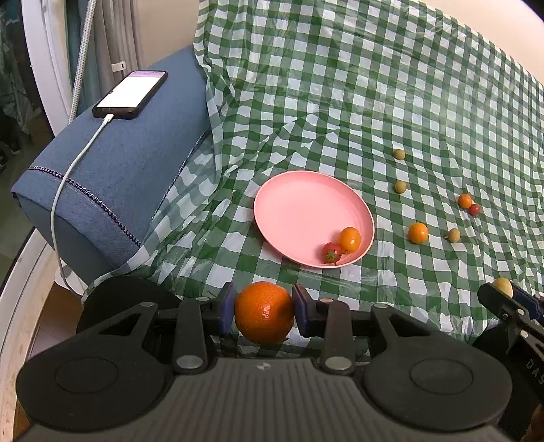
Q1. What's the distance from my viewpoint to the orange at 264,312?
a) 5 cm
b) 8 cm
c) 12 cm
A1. c

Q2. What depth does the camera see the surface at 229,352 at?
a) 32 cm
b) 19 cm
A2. a

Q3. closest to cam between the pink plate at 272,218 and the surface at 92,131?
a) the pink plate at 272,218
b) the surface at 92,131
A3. b

